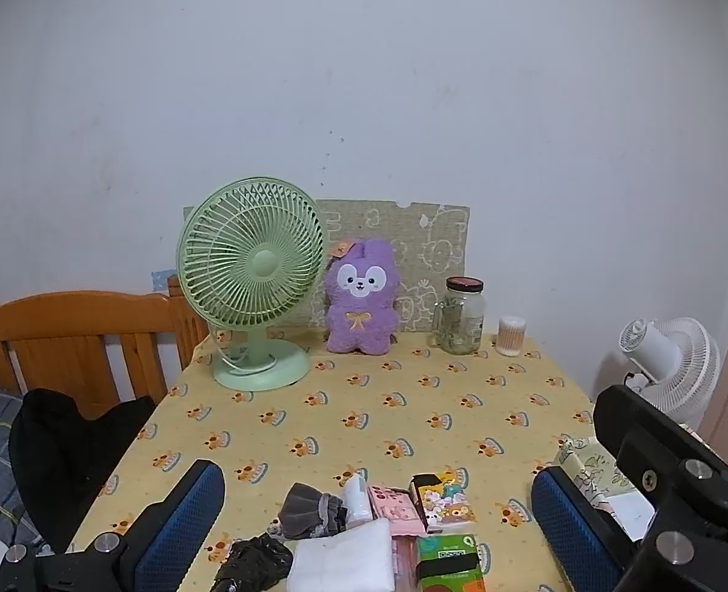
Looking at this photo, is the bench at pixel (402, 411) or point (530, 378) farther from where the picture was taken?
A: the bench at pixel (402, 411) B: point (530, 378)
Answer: B
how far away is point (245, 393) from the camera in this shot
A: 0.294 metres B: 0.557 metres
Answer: B
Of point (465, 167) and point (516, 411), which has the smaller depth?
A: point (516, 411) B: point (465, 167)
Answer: A
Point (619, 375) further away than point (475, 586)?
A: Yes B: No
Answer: A
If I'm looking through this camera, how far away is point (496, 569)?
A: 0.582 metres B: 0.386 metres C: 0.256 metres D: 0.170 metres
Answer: C
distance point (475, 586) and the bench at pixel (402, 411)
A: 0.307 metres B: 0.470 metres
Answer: A
